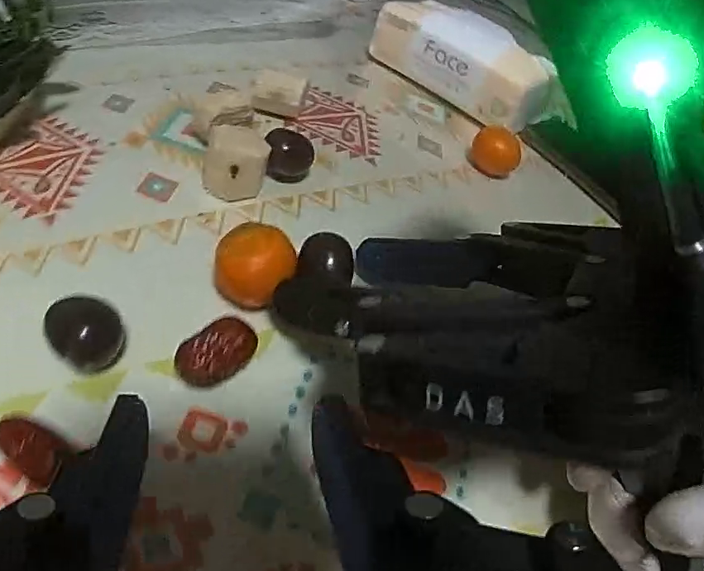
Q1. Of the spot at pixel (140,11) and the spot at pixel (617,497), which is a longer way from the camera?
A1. the spot at pixel (140,11)

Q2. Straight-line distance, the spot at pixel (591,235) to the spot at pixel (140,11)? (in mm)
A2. 348 millimetres

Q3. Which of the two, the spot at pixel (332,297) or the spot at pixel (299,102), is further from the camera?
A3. the spot at pixel (299,102)

